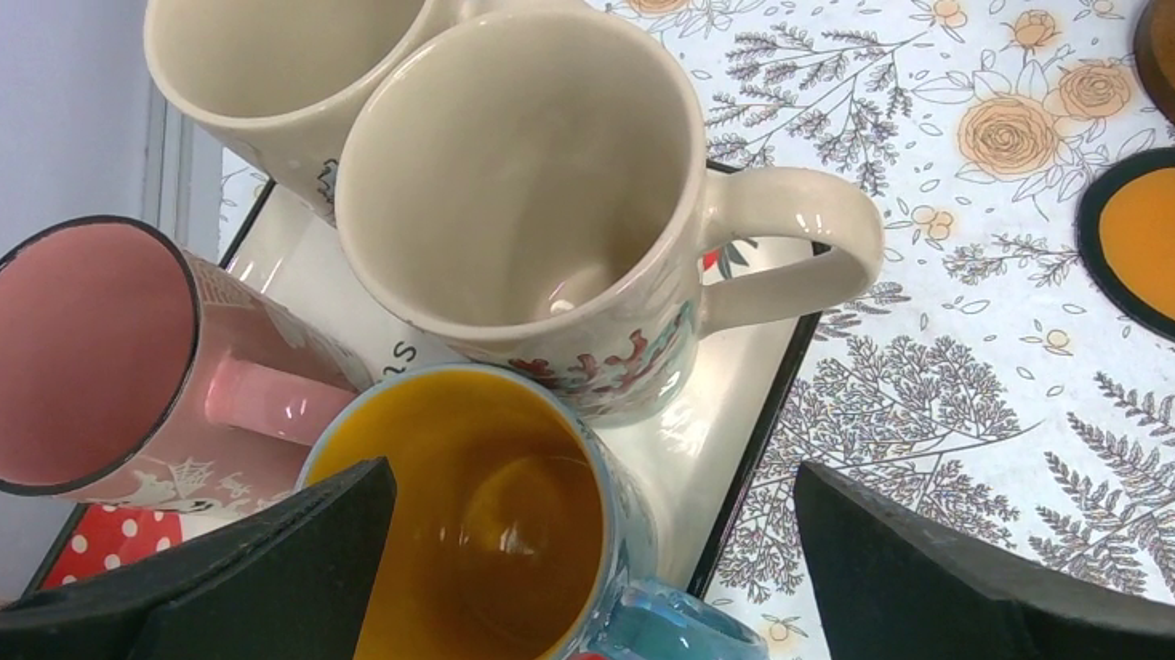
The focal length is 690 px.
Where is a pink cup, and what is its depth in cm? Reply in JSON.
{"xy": [119, 353], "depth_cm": 23.6}
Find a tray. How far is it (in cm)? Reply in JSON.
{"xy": [689, 449], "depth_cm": 27.6}
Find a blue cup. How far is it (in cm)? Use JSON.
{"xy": [485, 615], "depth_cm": 26.2}
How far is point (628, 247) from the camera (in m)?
0.276
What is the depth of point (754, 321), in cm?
22.4
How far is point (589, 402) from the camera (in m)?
0.228
